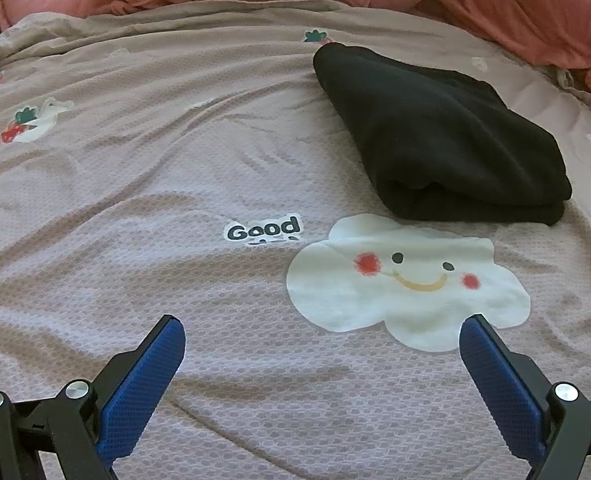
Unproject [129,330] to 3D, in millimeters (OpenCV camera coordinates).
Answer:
(-88, 48, 161)

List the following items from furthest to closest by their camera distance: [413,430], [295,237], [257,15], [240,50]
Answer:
[257,15]
[240,50]
[295,237]
[413,430]

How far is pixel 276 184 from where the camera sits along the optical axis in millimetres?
249

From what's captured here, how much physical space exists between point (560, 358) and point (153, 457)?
0.230 meters

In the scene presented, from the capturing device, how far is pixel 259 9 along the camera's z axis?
0.495 meters

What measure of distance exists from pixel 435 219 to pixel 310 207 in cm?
8.9

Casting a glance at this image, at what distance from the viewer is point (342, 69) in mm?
293

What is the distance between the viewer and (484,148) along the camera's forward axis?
0.217 metres

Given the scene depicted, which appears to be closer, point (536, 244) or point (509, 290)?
point (509, 290)

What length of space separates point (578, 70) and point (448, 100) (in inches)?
22.21

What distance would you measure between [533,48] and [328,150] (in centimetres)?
57.4

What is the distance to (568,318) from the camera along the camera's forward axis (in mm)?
171

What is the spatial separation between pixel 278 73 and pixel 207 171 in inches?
7.85

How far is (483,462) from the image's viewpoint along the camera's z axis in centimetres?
11.9

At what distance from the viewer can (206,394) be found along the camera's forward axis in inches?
5.62

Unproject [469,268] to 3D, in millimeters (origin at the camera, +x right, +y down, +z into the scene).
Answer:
(111, 19, 197)

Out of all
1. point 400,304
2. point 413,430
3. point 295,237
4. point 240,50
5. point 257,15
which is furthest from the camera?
point 257,15

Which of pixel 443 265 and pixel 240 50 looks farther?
pixel 240 50

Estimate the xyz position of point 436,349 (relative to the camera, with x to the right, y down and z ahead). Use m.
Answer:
(0.074, 0.059, 0.164)

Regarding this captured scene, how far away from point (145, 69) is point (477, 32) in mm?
619

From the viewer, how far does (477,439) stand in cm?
12.7

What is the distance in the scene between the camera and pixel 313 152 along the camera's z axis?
0.281m

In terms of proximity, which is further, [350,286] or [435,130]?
[435,130]
